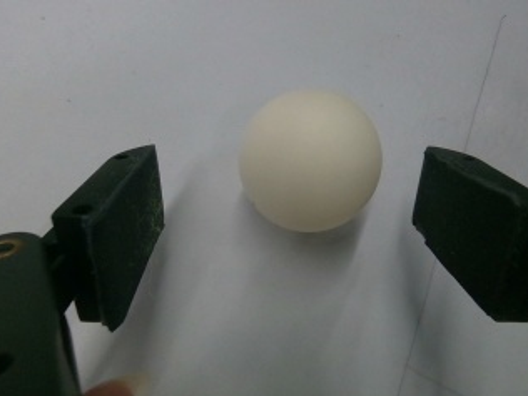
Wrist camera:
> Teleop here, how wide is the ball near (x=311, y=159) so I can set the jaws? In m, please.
0.037
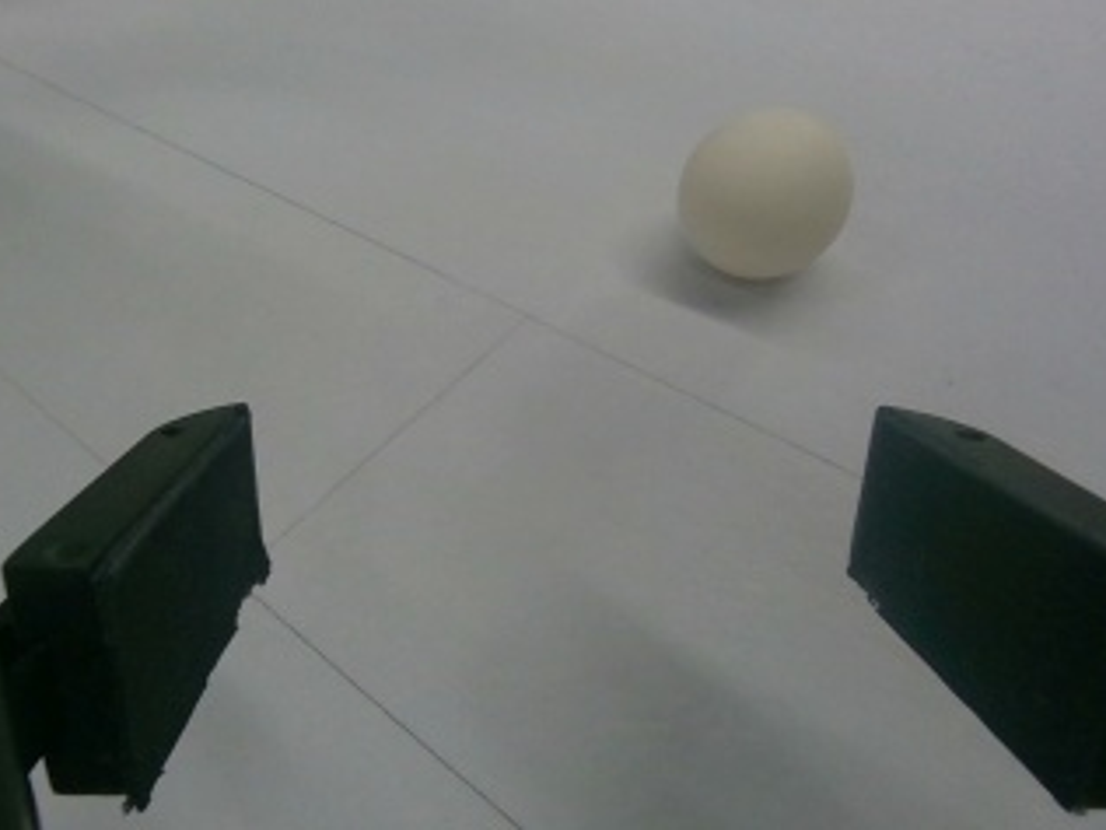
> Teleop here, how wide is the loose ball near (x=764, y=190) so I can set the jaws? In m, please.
0.038
